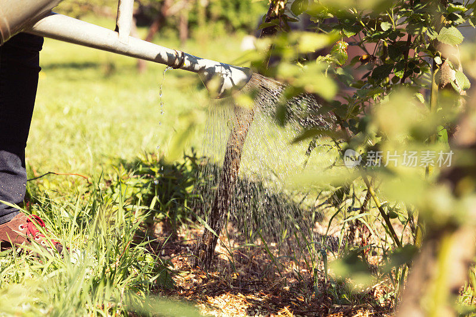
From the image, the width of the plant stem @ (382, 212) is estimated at 0.01 metres.
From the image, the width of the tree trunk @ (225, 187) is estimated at 0.04 metres.
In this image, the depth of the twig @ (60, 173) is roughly 1.85 metres.
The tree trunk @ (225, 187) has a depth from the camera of 1.57 metres.
